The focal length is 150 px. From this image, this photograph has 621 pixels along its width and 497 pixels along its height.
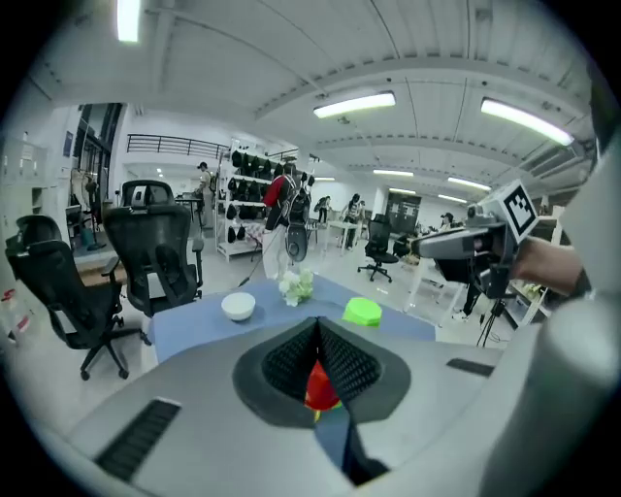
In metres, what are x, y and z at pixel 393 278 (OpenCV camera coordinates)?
(1.597, 0.644, 2.702)

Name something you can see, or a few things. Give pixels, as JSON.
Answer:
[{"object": "red cup", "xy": [320, 387]}, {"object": "green cup", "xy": [364, 312]}]

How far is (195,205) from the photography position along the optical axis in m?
2.988

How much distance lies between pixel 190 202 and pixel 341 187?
470.8 centimetres

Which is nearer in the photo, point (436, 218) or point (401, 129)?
point (401, 129)

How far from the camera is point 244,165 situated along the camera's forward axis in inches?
82.91

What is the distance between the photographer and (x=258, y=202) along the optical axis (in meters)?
2.531

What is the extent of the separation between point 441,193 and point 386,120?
3770 millimetres

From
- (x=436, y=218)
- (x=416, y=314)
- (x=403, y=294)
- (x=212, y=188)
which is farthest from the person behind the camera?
(x=436, y=218)

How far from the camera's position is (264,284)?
597mm

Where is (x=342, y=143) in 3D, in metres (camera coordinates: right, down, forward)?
(0.714, -2.641, 3.258)

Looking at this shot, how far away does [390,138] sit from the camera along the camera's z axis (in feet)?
8.452

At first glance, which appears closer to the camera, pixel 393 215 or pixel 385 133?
pixel 385 133

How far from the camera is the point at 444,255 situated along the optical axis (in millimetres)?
147

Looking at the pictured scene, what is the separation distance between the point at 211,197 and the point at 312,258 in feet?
9.163

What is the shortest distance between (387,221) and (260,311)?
9.295 feet

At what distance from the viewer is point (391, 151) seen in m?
3.125

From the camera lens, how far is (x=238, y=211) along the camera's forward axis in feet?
7.492
